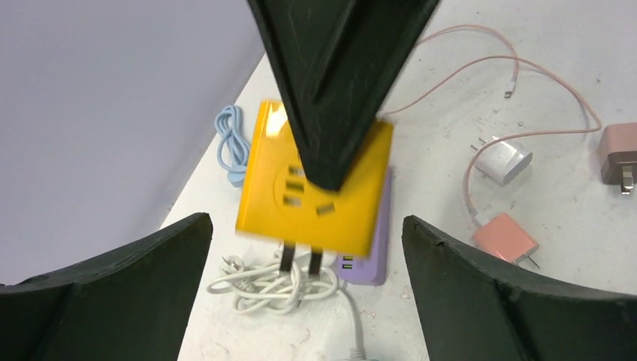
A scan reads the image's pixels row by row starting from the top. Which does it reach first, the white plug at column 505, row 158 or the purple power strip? The white plug.
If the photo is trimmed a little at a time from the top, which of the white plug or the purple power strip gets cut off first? The white plug.
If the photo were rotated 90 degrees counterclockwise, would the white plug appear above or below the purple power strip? Above.
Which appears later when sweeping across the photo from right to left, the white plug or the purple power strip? The purple power strip.
